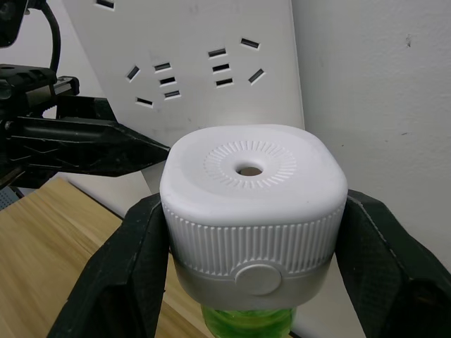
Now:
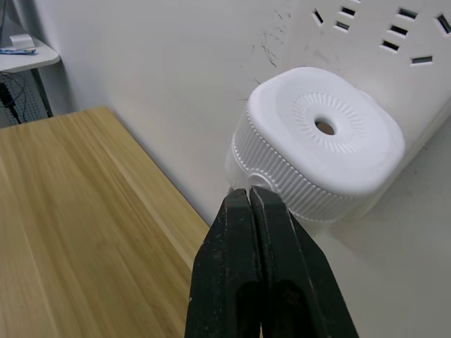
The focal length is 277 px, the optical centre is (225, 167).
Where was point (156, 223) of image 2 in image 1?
hidden
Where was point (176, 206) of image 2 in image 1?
hidden
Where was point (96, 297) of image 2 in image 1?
out of view
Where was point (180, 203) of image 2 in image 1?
hidden
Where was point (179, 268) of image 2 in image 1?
hidden
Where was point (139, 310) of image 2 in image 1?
out of view
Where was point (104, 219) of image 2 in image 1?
hidden
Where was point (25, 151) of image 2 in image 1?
out of view
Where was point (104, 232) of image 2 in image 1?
hidden
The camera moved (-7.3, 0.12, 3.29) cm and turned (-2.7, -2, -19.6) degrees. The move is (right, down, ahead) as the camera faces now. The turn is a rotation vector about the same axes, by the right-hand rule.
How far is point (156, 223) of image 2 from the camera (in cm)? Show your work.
In image 1: hidden, so can't triangulate
Estimated depth ≈ 37.8 cm
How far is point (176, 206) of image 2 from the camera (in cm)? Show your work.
In image 1: hidden, so can't triangulate
Estimated depth ≈ 40.3 cm
